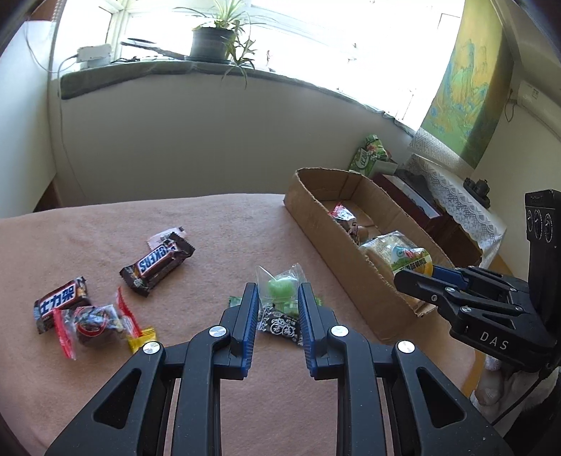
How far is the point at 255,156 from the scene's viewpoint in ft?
2.41

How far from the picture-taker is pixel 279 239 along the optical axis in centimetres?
28.9

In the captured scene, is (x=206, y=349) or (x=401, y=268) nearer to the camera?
(x=206, y=349)

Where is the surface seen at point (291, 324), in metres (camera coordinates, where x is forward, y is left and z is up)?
(0.192, -0.010, -0.090)

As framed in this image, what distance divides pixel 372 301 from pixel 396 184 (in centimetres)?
86.2

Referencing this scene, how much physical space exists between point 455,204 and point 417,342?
1007 mm

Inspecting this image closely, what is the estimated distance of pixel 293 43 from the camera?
105.4cm

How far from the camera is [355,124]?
2.616 feet

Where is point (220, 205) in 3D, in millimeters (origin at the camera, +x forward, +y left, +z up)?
(308, 85, 33)

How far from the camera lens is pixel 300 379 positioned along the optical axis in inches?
6.27

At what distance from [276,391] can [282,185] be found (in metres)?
0.79

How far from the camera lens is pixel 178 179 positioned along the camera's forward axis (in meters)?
0.66

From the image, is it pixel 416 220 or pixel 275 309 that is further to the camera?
pixel 416 220

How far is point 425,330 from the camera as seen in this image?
0.749ft

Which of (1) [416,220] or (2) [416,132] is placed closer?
(1) [416,220]

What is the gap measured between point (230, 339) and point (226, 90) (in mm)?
651

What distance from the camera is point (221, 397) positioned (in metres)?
0.13
